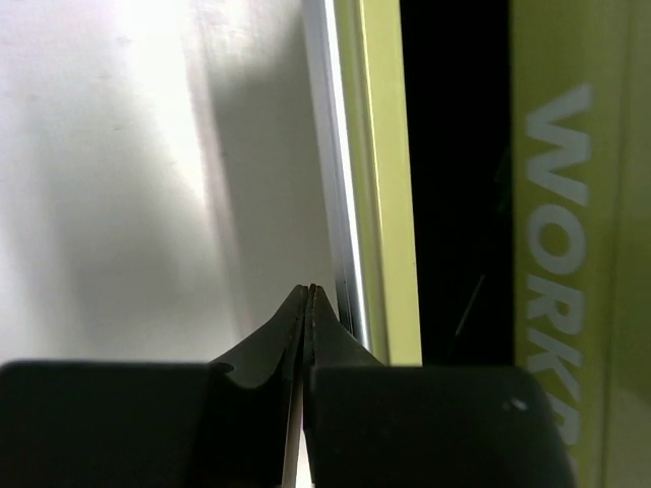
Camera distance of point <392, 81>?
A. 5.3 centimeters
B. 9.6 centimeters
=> B
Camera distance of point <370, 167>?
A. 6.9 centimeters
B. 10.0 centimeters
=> B
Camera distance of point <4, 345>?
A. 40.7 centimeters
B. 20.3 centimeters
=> B
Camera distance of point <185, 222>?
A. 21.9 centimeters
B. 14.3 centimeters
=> A
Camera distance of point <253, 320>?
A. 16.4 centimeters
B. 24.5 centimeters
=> B
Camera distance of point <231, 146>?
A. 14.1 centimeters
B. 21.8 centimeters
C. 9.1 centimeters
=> B
